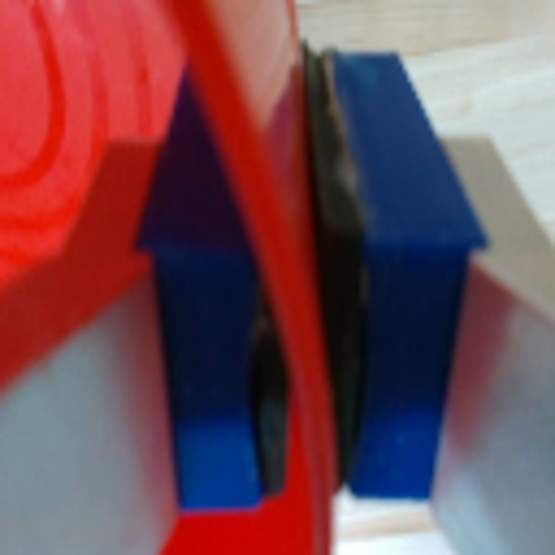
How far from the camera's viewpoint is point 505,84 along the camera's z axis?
351 mm

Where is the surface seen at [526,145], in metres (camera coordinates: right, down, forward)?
(0.173, -0.068, 0.376)

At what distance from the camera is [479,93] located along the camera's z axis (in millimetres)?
353

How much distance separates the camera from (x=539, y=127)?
372 millimetres

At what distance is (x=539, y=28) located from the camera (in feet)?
1.13

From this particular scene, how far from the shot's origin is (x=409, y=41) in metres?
0.34

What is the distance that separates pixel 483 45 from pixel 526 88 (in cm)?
3.9

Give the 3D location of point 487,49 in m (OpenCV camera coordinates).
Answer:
(0.133, -0.108, 0.343)

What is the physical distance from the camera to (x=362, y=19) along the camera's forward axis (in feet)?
1.12

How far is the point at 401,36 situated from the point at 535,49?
0.09m

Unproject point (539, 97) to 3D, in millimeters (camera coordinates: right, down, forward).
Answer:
(175, -89, 361)

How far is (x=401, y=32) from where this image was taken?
34.1 cm

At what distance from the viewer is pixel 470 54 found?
343mm

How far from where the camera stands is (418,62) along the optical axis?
1.132ft
